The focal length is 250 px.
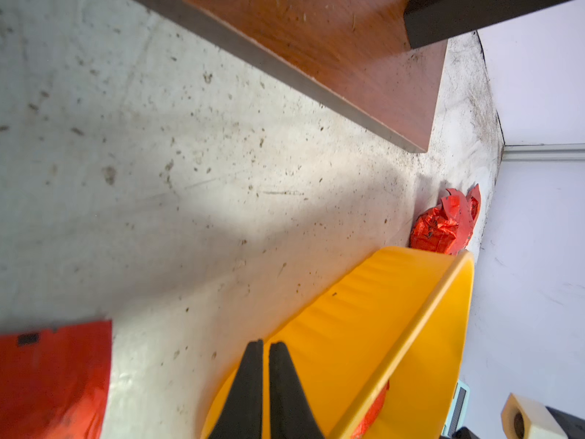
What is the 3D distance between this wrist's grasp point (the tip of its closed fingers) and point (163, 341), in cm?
4.8

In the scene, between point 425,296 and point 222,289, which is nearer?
point 222,289

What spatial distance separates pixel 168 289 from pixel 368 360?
9.7 cm

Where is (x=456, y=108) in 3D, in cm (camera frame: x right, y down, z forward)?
(21.3, -13.7, 34.4)

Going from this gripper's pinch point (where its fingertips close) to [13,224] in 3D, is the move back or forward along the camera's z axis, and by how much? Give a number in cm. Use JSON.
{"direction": "back", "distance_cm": 3.1}

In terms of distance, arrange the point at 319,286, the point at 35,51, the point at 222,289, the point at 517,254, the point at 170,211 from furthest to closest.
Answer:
the point at 517,254 → the point at 319,286 → the point at 222,289 → the point at 170,211 → the point at 35,51

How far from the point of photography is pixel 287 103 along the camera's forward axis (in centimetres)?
13.2

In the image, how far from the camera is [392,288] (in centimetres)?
17.3

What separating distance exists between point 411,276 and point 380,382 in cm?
8.7

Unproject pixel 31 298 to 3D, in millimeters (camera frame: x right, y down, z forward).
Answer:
(-82, 23, 70)

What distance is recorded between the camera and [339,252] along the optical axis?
7.62 inches

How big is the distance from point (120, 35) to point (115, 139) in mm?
32

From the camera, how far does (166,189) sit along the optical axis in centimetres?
9.4

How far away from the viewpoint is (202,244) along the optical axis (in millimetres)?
109

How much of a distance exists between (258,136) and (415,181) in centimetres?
22.1

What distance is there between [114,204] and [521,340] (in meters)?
0.849

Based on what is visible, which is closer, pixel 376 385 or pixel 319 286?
pixel 376 385

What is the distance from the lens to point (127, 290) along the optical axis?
0.090 metres

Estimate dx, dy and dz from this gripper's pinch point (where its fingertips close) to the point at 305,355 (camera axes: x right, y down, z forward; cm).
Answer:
(1.5, 1.8, 3.7)

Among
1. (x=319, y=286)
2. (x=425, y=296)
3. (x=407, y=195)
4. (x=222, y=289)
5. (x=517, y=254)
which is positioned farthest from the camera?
(x=517, y=254)

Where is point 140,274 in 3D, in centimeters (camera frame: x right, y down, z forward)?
(-6.0, 2.0, 9.2)

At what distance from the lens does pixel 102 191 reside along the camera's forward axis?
7.9 centimetres

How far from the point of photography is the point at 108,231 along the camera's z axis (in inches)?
3.23

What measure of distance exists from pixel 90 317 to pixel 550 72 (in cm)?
60.8

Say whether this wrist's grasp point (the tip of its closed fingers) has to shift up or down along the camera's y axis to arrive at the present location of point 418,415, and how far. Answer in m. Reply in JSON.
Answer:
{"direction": "down", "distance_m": 0.126}

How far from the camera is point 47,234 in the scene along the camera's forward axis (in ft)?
0.230

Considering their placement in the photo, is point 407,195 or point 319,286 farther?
point 407,195
